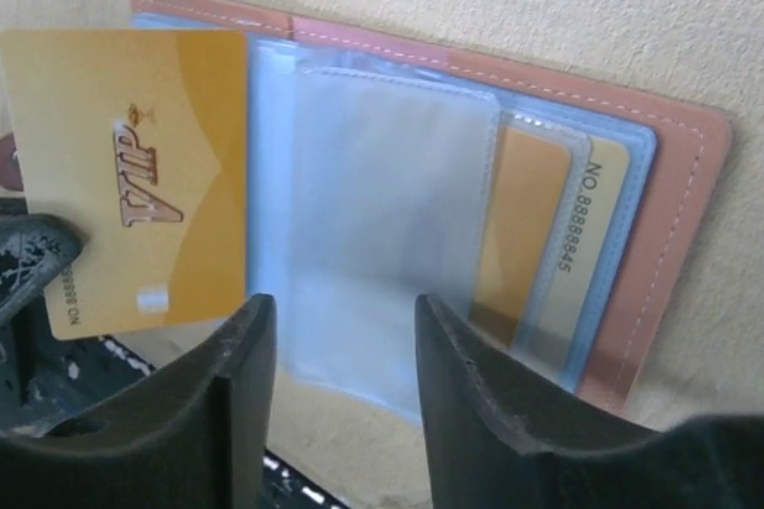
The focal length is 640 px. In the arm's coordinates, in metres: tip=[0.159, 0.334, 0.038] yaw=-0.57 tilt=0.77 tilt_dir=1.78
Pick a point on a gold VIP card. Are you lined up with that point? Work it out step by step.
Gold VIP card: at (126, 98)
Going straight down, the gripper lands at: (389, 276)
Error right in the image ≈ -0.053 m
Error up in the image ≈ 0.046 m
Image right, in the arm's axes = (cos(yaw), sin(yaw)) = (cos(-0.57), sin(-0.57)) = (0.842, -0.540)
Image up, in the arm's axes = (-sin(yaw), cos(yaw)) = (0.540, 0.842)
Move = error right * image right + error up * image up = -0.053 * (0.842, -0.540) + 0.046 * (0.540, 0.842) = (-0.020, 0.067) m
New position = tip + move = (0.159, 0.334) + (-0.020, 0.067) = (0.139, 0.401) m
Length of the move = sqrt((-0.020)^2 + 0.067^2) = 0.070 m
Lined up (within 0.02 m)? 0.070 >= 0.02, so no
